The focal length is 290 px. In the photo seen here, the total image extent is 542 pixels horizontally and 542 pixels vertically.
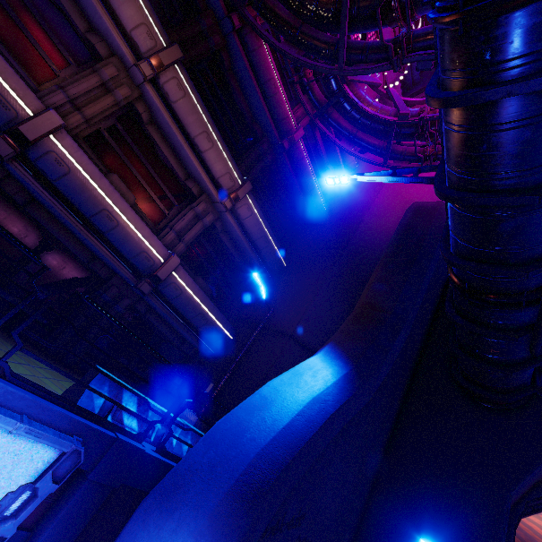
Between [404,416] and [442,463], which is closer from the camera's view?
[442,463]

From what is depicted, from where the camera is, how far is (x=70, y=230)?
28.3 ft

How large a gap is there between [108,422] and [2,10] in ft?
34.2

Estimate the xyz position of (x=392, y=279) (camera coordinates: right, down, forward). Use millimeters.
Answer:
(3629, 242, 8627)

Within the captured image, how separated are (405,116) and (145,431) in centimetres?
1429

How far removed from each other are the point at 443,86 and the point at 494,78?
2.49 feet

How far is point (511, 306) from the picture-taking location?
223 inches

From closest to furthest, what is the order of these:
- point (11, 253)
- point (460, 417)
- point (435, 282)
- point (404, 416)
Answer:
point (11, 253)
point (460, 417)
point (404, 416)
point (435, 282)

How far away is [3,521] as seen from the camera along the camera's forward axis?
10.6 ft

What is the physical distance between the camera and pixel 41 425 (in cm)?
332

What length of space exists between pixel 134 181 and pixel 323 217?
10307mm

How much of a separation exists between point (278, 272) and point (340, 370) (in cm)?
894

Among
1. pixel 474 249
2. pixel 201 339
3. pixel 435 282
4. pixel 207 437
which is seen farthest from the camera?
pixel 201 339

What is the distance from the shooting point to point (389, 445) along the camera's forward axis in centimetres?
904

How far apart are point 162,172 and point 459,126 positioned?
9.72 metres

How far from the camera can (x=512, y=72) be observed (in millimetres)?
3334

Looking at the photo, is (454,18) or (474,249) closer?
(454,18)

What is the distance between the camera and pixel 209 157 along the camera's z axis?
1102 centimetres

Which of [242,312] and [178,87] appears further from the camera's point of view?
[242,312]

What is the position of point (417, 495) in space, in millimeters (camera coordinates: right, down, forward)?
(4029, 6224, 7967)

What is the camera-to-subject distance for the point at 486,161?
163 inches

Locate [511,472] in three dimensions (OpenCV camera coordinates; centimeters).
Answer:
(626, 525, 754)

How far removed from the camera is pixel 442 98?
12.5 feet
